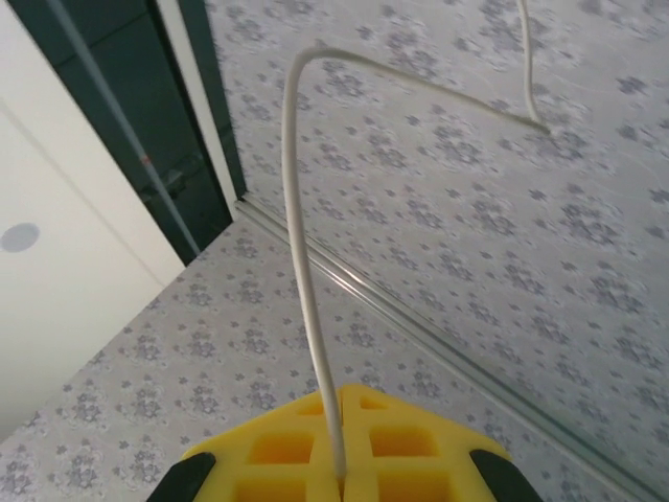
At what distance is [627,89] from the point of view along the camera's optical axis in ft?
0.824

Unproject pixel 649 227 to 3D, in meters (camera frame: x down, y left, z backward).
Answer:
(-0.018, -0.238, -0.306)

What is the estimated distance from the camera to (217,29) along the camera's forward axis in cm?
46.8

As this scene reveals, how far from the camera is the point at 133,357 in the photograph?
0.647 m

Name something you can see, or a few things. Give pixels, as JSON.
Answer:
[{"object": "pale cable", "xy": [303, 261]}]

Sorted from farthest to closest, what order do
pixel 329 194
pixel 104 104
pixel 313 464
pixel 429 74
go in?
pixel 104 104
pixel 329 194
pixel 429 74
pixel 313 464

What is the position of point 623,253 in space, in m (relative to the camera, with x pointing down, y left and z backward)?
(0.002, -0.240, -0.338)

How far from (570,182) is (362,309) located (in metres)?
0.433

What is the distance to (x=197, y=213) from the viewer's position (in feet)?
8.450

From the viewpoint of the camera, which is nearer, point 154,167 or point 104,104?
point 104,104

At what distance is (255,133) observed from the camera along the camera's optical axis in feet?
1.917

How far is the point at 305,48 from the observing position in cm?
40.4

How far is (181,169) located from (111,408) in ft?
6.010

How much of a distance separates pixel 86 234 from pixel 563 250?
5.646 ft

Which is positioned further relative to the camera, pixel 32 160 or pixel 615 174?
pixel 32 160

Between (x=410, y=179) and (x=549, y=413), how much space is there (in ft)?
1.451

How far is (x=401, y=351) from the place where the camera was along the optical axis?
0.674 metres

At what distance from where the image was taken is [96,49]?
149.2cm
